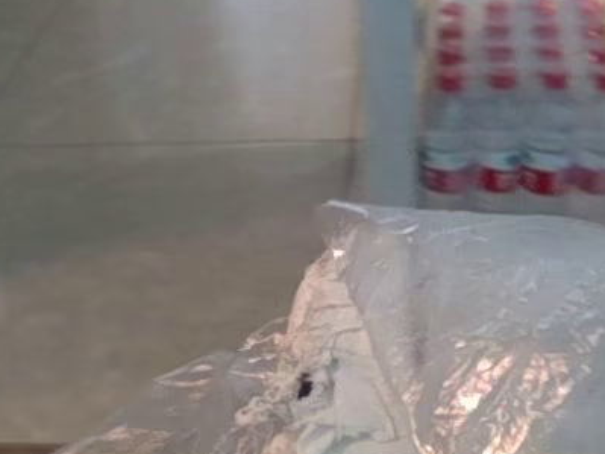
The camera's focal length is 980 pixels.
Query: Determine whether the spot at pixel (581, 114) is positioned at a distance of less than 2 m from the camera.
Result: Yes
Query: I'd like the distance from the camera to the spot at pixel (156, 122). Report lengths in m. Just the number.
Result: 1.56
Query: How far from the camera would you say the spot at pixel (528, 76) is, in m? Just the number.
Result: 1.19
